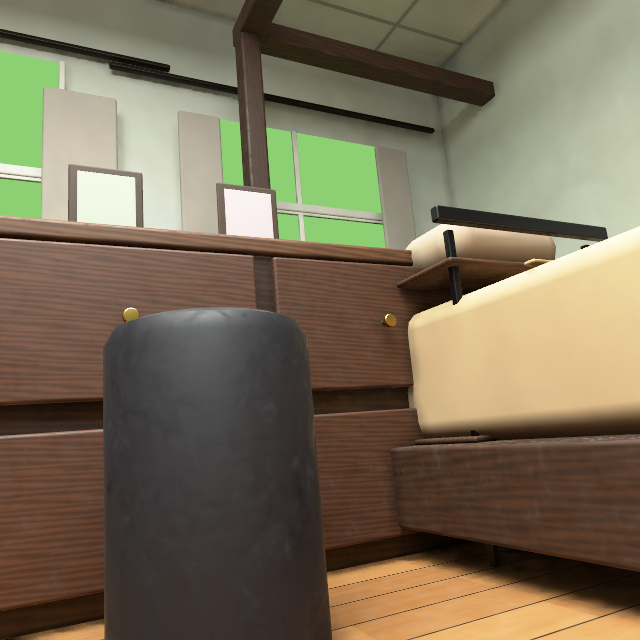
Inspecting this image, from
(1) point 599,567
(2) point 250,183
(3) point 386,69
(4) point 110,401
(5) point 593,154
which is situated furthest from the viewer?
(3) point 386,69

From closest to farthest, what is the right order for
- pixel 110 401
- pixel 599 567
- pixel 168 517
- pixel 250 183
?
1. pixel 168 517
2. pixel 110 401
3. pixel 599 567
4. pixel 250 183

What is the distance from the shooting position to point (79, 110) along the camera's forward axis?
2.589 meters

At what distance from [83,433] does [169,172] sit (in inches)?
77.01

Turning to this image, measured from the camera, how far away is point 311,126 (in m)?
3.277

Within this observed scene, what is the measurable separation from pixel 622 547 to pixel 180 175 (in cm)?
244.9

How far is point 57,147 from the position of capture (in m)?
2.507

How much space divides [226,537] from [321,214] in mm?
2540

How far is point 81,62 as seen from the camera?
274.9 centimetres

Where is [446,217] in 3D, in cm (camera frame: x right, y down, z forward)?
(31.9, -25.8, 140.5)

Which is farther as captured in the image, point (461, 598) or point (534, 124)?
point (534, 124)

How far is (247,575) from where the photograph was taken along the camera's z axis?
0.777 metres

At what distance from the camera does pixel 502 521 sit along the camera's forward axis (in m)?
1.103

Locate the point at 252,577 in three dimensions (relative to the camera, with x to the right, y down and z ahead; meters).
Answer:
(-0.094, 0.360, 0.779)

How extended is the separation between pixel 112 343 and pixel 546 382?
834mm

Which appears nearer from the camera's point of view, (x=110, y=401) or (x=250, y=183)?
(x=110, y=401)

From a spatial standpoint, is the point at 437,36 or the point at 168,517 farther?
the point at 437,36

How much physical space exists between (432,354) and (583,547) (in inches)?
24.57

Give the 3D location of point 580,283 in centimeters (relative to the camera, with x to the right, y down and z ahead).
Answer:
(49.8, -7.0, 106.6)

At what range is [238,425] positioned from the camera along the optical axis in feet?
2.686

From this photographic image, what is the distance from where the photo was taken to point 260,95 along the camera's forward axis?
2566mm

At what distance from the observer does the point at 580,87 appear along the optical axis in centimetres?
276.7

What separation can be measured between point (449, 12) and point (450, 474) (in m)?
3.007
